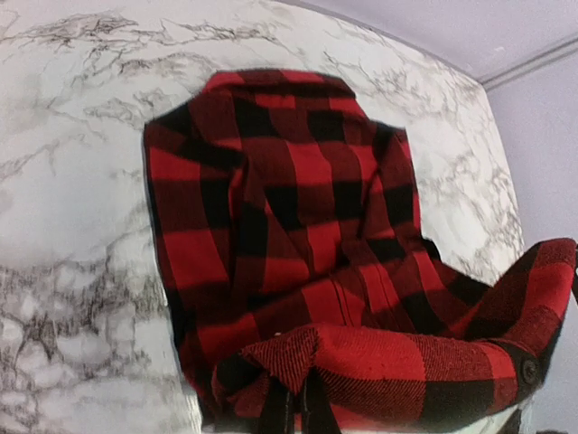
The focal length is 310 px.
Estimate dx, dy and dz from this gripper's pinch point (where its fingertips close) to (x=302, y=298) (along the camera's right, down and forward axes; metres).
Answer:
(0.005, 0.000, 0.118)

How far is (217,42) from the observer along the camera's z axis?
9.73 inches

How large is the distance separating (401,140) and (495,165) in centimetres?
32.6

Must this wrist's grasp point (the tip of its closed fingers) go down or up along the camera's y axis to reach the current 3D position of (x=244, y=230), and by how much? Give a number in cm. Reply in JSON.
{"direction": "up", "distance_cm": 4.8}

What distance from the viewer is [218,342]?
0.18 m

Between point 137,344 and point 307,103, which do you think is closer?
point 137,344

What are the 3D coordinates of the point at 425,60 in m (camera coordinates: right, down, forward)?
(0.220, -0.273, 0.430)

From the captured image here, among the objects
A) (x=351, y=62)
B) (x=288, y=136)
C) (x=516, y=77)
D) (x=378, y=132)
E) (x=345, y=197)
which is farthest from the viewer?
(x=516, y=77)

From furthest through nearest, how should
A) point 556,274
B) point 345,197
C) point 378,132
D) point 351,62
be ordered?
1. point 351,62
2. point 378,132
3. point 345,197
4. point 556,274

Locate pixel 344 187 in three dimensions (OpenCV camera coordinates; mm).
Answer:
(45, -32, 272)

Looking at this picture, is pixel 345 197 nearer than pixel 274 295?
No

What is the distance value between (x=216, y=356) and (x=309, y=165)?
16.2 centimetres

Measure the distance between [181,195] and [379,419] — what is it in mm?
177

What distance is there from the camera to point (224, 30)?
0.25 metres

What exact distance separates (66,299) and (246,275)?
13.0 cm

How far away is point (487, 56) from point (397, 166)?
0.45m

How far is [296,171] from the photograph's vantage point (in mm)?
240

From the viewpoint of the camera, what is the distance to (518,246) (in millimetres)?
498

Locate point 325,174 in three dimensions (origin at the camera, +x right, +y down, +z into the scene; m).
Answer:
(0.026, -0.042, 0.258)

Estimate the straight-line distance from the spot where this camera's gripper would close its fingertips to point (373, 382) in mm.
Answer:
26

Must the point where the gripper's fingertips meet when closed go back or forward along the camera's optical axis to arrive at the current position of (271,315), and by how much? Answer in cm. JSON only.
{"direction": "forward", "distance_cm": 10.5}

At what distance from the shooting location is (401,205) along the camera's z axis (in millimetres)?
295

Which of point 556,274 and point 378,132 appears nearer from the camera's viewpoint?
point 556,274

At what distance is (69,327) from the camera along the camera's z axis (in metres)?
0.16

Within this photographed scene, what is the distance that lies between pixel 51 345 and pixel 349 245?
0.25m

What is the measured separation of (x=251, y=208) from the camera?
212mm

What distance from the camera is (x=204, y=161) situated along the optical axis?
20.9cm
